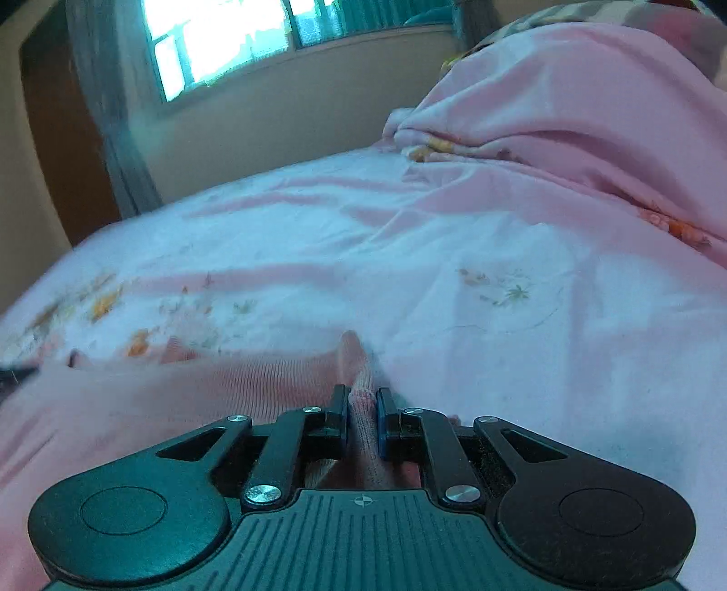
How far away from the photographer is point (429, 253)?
9.56 inches

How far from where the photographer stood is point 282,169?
73.3 centimetres

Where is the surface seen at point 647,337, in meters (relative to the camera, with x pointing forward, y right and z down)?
(0.133, 0.156, 0.013)

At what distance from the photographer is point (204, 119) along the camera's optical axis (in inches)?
53.57

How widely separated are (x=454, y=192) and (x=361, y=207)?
102 millimetres

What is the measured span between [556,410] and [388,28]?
1.595 metres

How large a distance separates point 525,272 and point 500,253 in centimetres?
3.0

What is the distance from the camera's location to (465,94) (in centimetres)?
33.5

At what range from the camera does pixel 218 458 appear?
66mm

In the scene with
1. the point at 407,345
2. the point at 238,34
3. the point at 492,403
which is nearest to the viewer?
the point at 492,403

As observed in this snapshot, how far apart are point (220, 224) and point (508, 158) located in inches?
15.38

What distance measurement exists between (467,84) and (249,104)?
4.398 ft

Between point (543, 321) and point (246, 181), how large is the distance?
0.741 metres

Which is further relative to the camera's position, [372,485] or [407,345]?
[407,345]

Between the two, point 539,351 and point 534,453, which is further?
point 539,351

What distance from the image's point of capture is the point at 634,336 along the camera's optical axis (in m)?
0.137

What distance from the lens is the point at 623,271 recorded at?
0.582ft

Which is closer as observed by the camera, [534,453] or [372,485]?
[534,453]

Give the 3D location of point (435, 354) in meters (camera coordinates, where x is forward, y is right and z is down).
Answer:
(0.161, 0.037, 0.020)

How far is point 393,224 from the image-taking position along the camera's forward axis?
301 millimetres

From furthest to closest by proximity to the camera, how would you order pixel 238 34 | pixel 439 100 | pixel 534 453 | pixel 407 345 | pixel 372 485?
pixel 238 34
pixel 439 100
pixel 407 345
pixel 372 485
pixel 534 453

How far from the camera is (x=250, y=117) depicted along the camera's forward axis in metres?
1.347

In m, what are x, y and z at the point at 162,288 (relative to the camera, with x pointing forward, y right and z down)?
(0.320, -0.208, -0.027)
